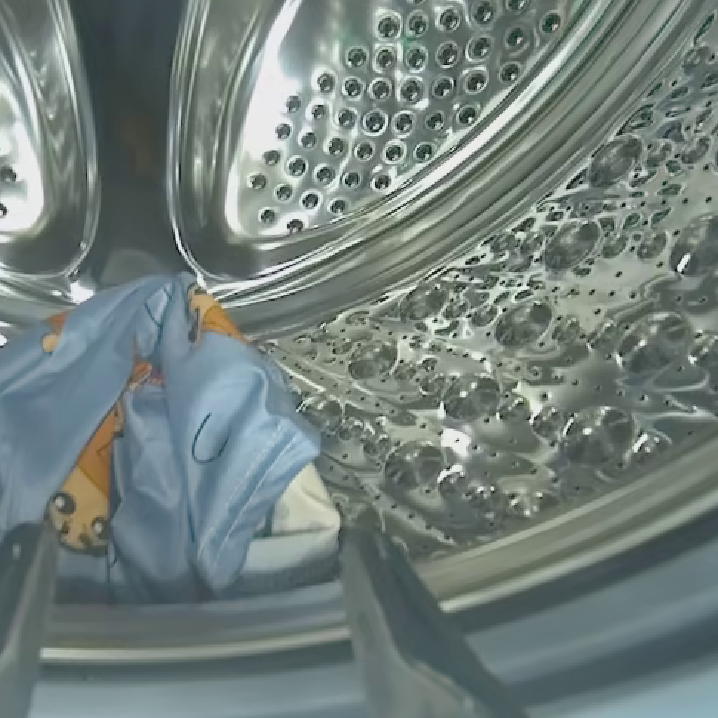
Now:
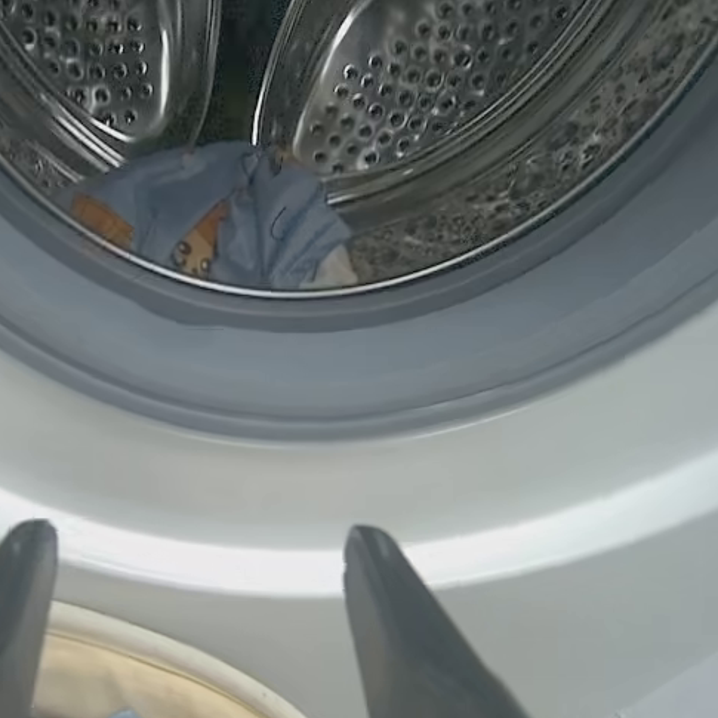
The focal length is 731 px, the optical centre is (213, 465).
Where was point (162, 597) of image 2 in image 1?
out of view
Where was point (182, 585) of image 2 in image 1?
out of view
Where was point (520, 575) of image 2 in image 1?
out of view
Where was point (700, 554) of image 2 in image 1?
out of view
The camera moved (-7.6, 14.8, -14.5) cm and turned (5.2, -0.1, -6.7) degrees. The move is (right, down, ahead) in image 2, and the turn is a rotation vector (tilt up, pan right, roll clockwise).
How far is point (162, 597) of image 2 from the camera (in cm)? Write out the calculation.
Same point in image 1: out of view, so can't triangulate
Depth by eye ≈ 35.4 cm
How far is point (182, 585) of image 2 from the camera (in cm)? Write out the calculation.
Same point in image 1: out of view, so can't triangulate
Depth by eye ≈ 34.6 cm
